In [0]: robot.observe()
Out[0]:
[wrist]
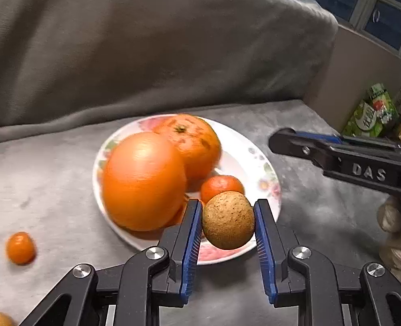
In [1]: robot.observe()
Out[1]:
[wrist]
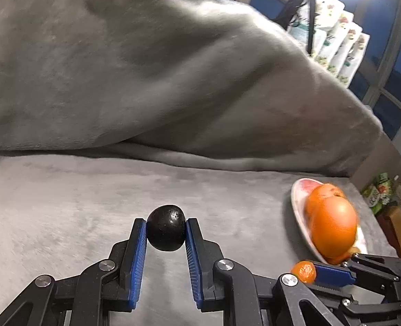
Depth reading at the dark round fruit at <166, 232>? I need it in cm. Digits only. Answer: 10.9
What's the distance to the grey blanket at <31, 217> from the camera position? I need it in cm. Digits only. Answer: 13.6
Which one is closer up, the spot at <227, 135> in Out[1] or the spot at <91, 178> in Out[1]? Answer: spot at <91, 178> in Out[1]
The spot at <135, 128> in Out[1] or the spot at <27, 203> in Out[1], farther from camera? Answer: spot at <135, 128> in Out[1]
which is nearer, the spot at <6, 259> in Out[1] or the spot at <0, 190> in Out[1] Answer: spot at <6, 259> in Out[1]
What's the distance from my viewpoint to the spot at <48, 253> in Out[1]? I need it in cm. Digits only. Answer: 12.3
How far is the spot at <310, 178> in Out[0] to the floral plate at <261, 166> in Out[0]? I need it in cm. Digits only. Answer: 9.0
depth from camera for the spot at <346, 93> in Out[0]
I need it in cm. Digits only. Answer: 58.9
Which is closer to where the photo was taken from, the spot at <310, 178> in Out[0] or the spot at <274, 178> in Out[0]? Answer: spot at <274, 178> in Out[0]
